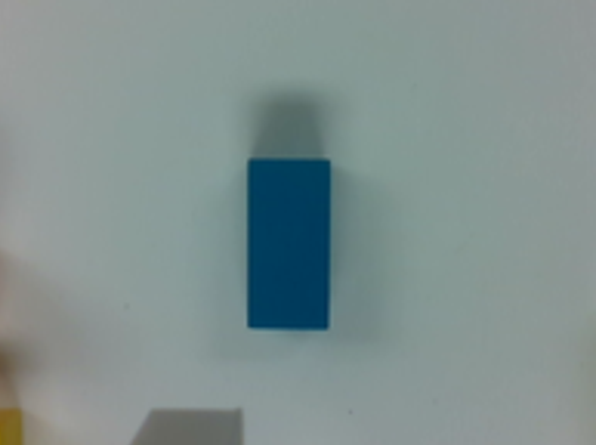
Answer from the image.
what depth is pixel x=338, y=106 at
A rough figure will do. 0.35 m
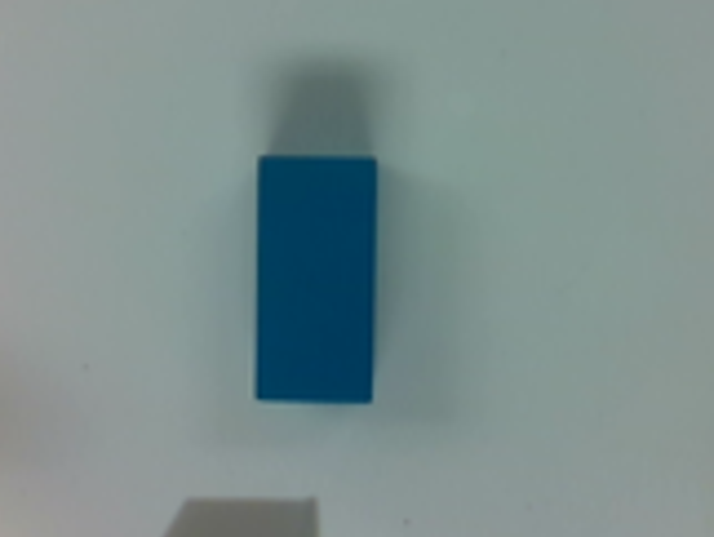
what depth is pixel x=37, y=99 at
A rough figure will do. 0.35 m
